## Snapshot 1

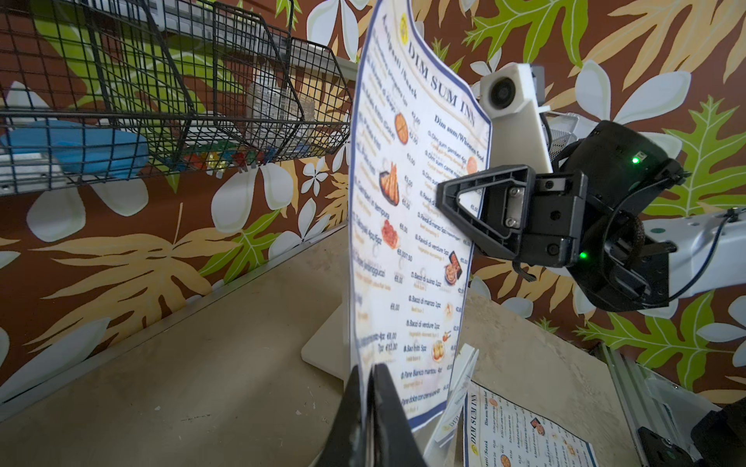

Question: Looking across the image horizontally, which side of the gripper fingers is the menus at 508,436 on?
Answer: right

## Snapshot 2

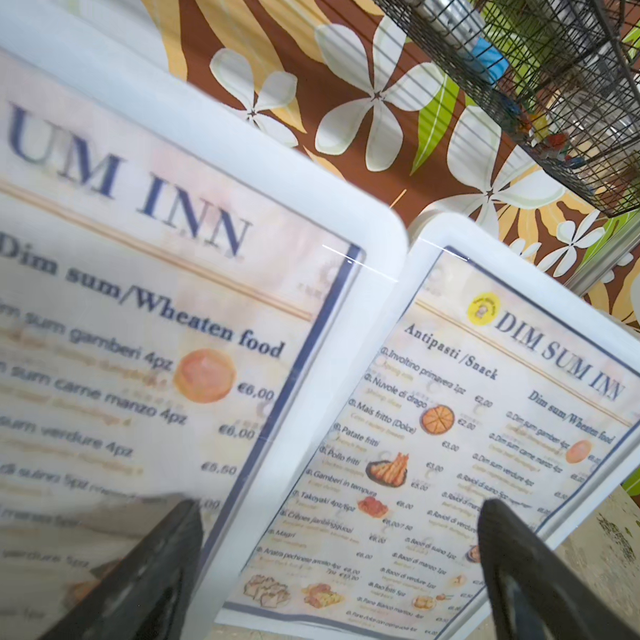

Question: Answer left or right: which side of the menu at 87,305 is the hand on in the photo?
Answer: right

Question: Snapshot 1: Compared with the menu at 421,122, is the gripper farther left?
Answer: yes

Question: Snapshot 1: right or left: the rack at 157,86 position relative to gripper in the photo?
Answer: left

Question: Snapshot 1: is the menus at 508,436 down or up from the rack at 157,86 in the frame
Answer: down

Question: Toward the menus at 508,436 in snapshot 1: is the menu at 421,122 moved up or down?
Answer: down

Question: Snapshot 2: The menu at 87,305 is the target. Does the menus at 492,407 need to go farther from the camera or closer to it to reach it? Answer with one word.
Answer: closer

